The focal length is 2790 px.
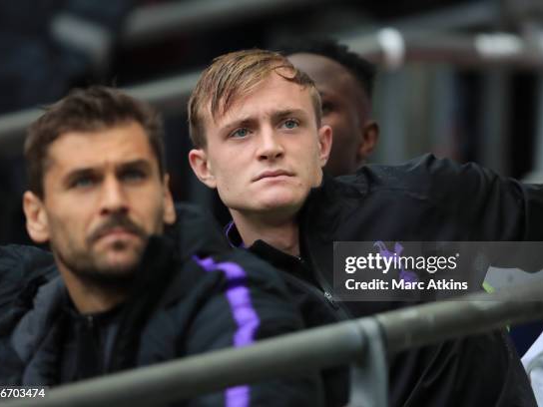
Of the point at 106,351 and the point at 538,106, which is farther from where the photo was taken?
the point at 538,106

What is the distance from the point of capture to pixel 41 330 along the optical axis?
5.10 metres

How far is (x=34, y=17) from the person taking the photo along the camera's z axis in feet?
39.4

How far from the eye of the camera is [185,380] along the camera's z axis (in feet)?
12.9

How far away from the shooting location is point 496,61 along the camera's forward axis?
516 inches

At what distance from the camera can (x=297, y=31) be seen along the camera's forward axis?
15.8m

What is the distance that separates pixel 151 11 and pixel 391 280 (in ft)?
26.2

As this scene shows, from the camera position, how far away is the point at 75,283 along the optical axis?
498 cm

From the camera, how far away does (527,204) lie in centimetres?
632

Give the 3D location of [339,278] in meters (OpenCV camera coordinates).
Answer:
(0.15, 0.17, 6.13)

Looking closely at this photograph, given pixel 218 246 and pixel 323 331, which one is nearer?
pixel 323 331

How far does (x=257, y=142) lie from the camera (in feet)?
20.0

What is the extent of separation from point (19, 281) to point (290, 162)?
0.73m

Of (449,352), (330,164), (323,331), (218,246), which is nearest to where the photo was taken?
(323,331)

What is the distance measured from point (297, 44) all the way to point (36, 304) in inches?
136

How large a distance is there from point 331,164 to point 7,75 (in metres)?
4.09

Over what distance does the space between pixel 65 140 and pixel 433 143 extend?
909 cm

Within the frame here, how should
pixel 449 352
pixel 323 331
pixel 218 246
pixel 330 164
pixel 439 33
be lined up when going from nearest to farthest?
pixel 323 331 < pixel 218 246 < pixel 449 352 < pixel 330 164 < pixel 439 33

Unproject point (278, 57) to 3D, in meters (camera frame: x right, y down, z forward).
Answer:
(0.02, -0.33, 6.34)

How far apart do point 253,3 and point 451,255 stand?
8.18 meters

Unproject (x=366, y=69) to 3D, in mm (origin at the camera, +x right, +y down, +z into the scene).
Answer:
(290, -409, 8499)

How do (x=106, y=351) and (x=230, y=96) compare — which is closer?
(x=106, y=351)

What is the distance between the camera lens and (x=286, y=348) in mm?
4129
